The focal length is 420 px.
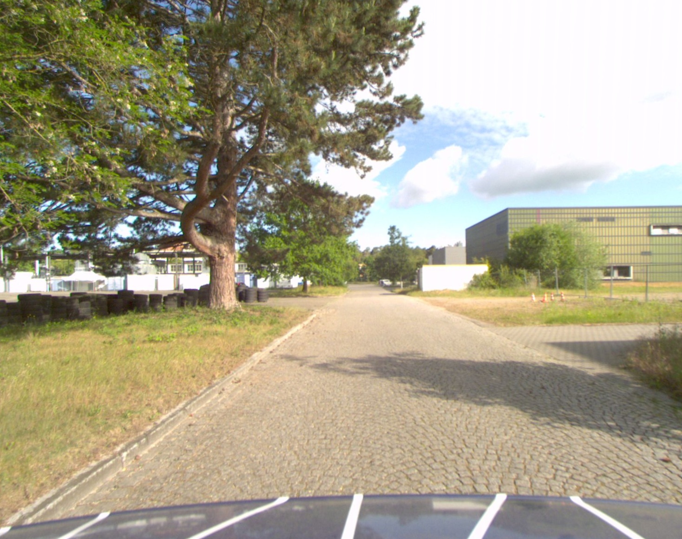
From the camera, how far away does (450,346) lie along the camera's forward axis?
10.0 metres

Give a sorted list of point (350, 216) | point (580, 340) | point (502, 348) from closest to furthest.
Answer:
point (502, 348) < point (580, 340) < point (350, 216)

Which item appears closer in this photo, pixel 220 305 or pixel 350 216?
pixel 220 305

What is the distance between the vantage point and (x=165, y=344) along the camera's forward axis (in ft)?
28.2

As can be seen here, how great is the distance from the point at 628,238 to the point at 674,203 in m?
7.12

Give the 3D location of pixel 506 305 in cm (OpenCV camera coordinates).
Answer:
(898, 196, 2233)

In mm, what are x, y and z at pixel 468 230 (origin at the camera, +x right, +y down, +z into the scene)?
(23011, -6910, 75207)

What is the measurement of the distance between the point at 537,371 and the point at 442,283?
109ft

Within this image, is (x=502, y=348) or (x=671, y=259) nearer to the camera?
(x=502, y=348)

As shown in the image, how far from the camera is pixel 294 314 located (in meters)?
16.9

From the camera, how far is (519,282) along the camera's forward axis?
37468mm

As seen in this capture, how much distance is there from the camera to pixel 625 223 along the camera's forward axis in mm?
52389

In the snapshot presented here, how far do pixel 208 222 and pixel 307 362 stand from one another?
343 inches

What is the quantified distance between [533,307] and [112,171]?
20.4 metres

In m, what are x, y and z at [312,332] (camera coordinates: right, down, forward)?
(-0.85, 2.03, 13.57)

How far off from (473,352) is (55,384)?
7.62 m

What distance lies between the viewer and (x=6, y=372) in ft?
21.3

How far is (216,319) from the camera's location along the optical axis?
47.7 feet

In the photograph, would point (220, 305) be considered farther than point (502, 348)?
Yes

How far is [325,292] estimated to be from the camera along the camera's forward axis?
42.0 meters

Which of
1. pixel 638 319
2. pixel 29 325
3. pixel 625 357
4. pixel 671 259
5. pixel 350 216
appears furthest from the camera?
pixel 671 259

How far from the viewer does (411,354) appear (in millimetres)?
9120

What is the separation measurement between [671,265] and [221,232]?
5894cm
